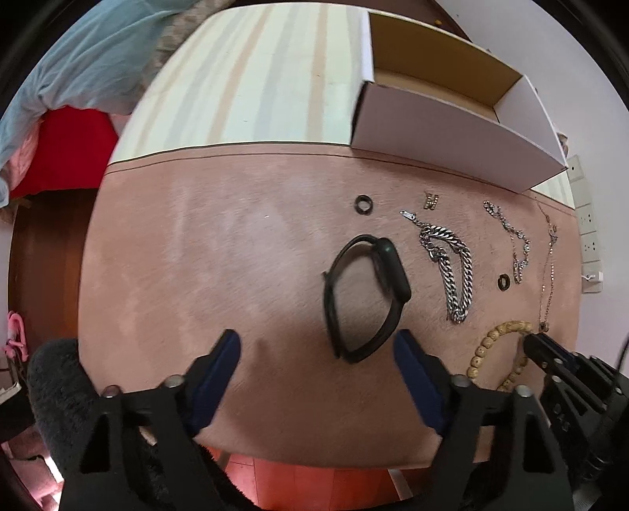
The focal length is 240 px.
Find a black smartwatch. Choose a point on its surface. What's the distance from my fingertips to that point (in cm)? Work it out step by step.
Where the fingertips would meet: at (315, 329), depth ≈ 13.1 cm
Black smartwatch: at (387, 265), depth ≈ 13.1 cm
Ahead = object depth - fingertip depth = 13.1 - 13.1 = 0.0 cm
Right of the fingertips ≈ 4.0 cm
Down from the fingertips ≈ -3.6 cm
Total distance = √(ahead² + right² + down²) = √(0.0² + 4.0² + (-3.6)²) = 5.4 cm
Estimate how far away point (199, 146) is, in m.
0.17
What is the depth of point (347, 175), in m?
0.16
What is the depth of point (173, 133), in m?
0.17
